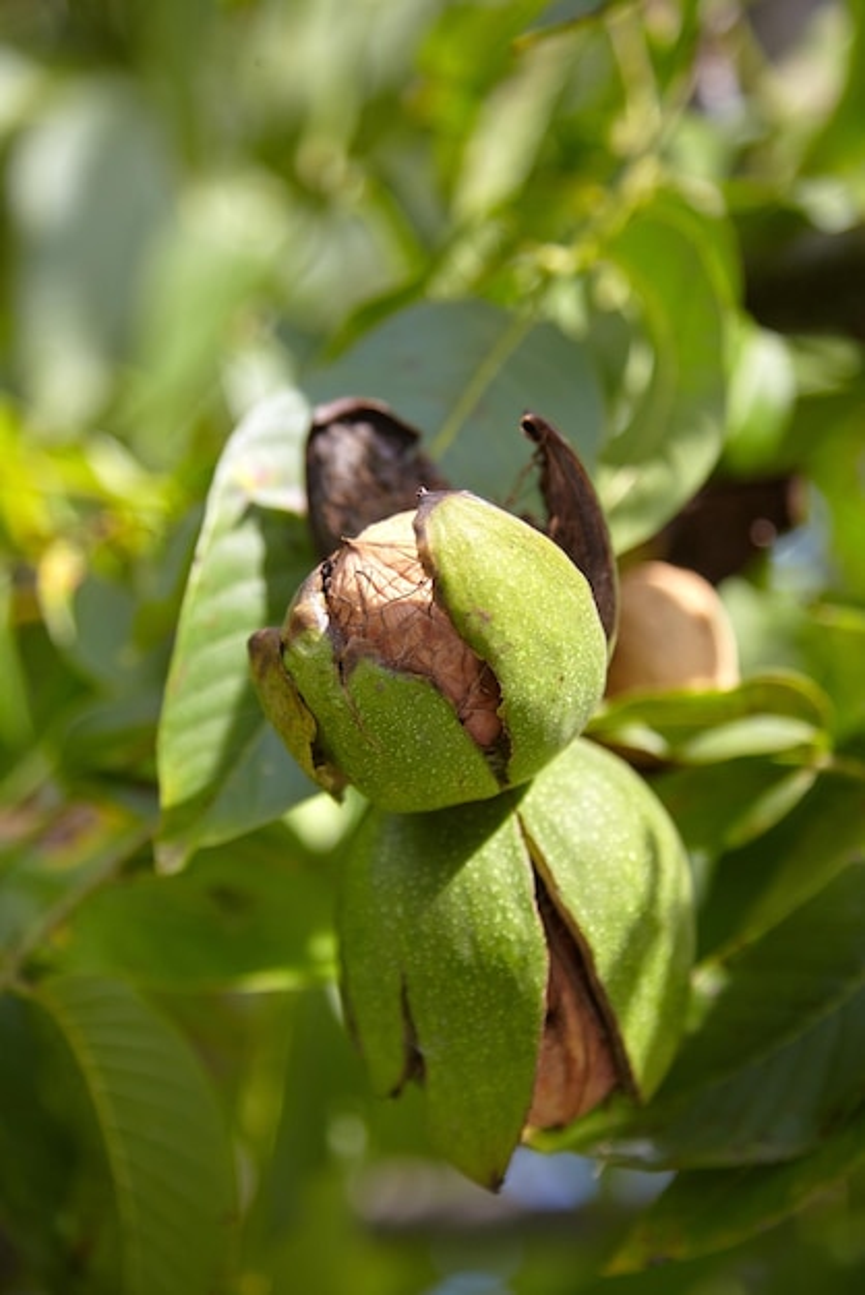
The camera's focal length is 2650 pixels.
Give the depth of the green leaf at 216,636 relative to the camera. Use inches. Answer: approximately 13.6 inches
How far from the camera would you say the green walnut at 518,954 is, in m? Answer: approximately 0.310 metres
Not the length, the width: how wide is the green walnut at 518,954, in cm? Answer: approximately 4.4 centimetres
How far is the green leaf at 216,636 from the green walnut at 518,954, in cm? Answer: approximately 6.4 centimetres
